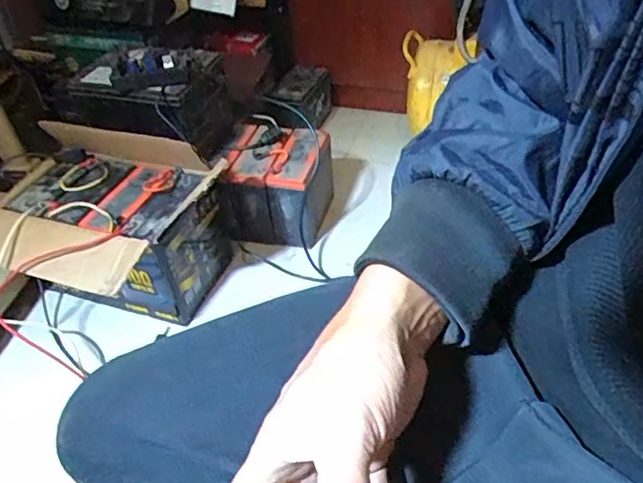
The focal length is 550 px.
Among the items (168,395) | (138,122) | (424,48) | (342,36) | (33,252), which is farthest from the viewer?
(342,36)

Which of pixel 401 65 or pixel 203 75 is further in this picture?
pixel 401 65

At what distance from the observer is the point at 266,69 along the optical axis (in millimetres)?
1274

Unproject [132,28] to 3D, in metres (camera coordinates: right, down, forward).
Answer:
(-0.377, -0.424, 1.097)

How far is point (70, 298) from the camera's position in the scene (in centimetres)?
97.7

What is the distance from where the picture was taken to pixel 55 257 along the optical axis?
0.824m

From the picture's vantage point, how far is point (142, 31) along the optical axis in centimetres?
110.8

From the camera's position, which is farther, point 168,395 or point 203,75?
point 203,75

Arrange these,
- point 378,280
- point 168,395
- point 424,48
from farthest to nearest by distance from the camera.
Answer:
point 424,48, point 168,395, point 378,280

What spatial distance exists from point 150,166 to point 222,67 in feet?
0.776

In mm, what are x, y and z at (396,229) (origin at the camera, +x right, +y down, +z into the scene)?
(43, -7, 316)

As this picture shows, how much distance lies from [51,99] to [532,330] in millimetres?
938

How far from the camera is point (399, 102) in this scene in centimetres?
143.5

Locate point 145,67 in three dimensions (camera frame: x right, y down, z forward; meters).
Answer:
(-0.285, -0.281, 0.892)

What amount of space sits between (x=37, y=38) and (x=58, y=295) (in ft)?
2.071

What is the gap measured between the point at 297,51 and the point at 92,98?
0.538m

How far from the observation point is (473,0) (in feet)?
3.291

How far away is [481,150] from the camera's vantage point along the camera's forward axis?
323 millimetres

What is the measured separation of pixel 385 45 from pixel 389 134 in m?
0.237

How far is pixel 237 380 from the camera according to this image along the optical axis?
1.344 ft

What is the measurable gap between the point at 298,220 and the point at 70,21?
1.954ft

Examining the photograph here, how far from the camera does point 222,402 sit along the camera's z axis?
0.402m

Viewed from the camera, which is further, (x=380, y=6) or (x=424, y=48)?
(x=380, y=6)
